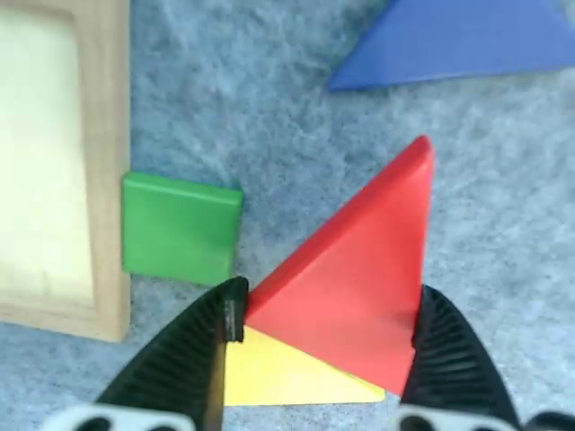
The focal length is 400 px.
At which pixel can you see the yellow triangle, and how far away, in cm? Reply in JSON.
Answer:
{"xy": [287, 372], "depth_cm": 15.6}

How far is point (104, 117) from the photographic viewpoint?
0.11 meters

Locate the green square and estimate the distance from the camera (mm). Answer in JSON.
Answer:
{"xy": [181, 229], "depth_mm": 126}

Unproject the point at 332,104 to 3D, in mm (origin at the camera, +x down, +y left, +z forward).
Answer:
(-31, -10, 113)

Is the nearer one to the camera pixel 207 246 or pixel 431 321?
pixel 431 321

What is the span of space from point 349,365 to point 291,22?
0.313 feet

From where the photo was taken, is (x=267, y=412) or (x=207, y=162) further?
(x=267, y=412)

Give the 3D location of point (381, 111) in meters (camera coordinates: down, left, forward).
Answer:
(-0.029, -0.023, 0.113)

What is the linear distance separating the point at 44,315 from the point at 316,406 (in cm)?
11.5

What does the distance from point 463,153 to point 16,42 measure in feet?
0.41

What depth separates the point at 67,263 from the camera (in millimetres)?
142

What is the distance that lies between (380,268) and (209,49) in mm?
73

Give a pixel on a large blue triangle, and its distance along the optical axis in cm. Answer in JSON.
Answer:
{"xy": [458, 40], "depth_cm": 9.5}

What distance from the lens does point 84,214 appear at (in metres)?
0.13

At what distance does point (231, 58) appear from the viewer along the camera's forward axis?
10.9cm

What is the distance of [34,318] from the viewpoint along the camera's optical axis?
0.489 ft

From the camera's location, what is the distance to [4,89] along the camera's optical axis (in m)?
0.11

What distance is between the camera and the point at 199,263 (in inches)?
5.19

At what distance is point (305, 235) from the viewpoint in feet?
0.44

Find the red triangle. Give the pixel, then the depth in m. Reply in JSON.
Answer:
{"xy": [359, 270], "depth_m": 0.103}

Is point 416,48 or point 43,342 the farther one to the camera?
point 43,342
